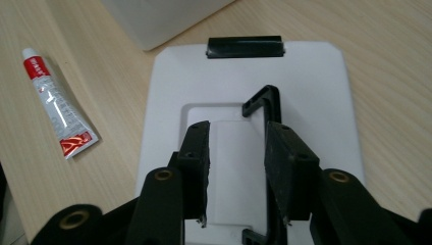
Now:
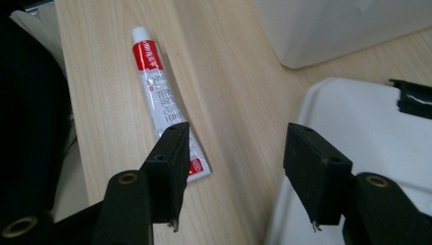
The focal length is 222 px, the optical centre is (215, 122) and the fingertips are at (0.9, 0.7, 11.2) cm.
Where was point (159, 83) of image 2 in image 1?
[46, 85]
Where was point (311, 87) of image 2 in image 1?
[155, 58]
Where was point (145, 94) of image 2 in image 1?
[38, 96]
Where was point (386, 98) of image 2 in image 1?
[199, 52]
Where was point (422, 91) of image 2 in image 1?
[222, 40]
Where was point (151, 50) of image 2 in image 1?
[37, 63]
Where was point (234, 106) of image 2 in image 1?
[112, 88]
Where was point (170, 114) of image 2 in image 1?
[59, 105]
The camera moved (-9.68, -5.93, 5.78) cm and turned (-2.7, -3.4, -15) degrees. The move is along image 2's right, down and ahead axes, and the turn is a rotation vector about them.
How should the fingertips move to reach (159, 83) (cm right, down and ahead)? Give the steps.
In image 1: (46, 85)
Lens distortion: small
Corrected for the turn = (46, 85) rotated by (2.7, 3.4, 15) degrees = (80, 36)
Parallax in x = 80 − 159 = -79 px
Pixels from centre = 80 − 215 = -135 px
Depth = (focal length × move right − pixels from centre × move ahead) ÷ parallax = (222 × (-9.68) − (-135) × 5.78) ÷ (-79) = (-2148.96 − (-780.3)) ÷ (-79) = -1368.66 ÷ (-79) = 17.3 cm
Right of the camera = (x − centre x) × depth ÷ focal length = (159 − 215) × 17.3 ÷ 222 = -4.4 cm
Down from the camera = (y − centre y) × depth ÷ focal length = (83 − 122) × 17.3 ÷ 222 = -3.0 cm
Offset = (right, down, depth) − fingertips = (-4.4, -3.0, 17.3) − (0.9, 0.7, 11.2) = (-5.3, -3.7, 6.1) cm
If I closed now, would that point be between the fingertips? no
